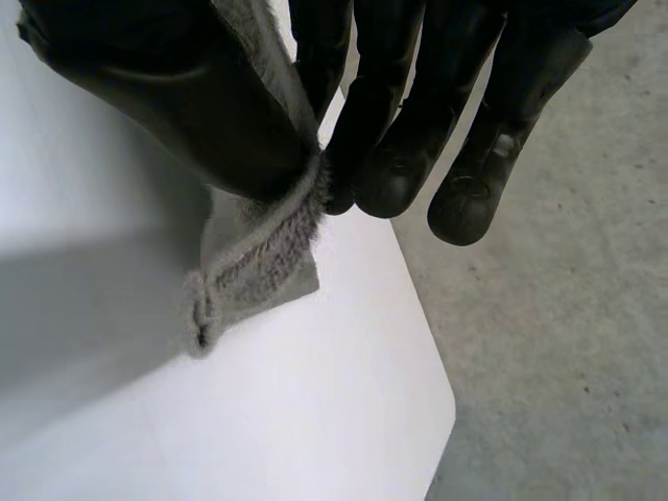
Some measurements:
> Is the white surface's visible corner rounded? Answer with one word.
Yes
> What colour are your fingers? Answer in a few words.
Black
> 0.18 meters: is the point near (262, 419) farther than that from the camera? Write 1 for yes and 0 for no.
1
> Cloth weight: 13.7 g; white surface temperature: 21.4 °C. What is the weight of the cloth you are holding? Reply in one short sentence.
The cloth weighs 13.7 g.
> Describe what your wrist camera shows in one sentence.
A black robotic hand is pinching a piece of fuzzy grey fabric over a smooth white surface, with a speckled grey floor visible beyond its edge.
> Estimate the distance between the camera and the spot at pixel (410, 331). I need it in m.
Roughly 0.664 meters.
